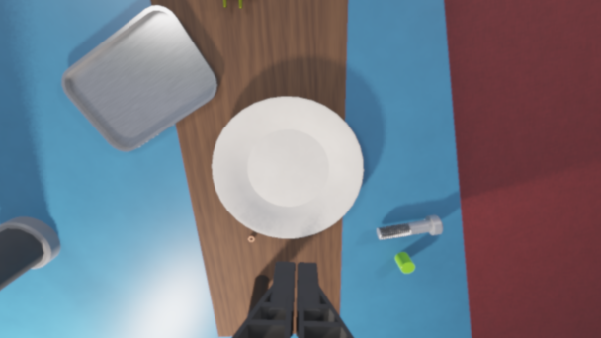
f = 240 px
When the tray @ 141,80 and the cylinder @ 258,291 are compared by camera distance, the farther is the cylinder.
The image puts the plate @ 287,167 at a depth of 376 mm.
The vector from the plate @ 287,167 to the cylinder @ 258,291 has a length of 218 mm.
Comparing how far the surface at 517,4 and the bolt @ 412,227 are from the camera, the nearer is the bolt @ 412,227.
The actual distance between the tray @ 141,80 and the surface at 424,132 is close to 410 mm.
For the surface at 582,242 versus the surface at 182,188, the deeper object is the surface at 582,242.
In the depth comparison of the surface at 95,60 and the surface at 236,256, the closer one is the surface at 95,60.
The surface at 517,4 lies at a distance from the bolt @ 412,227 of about 1006 mm.
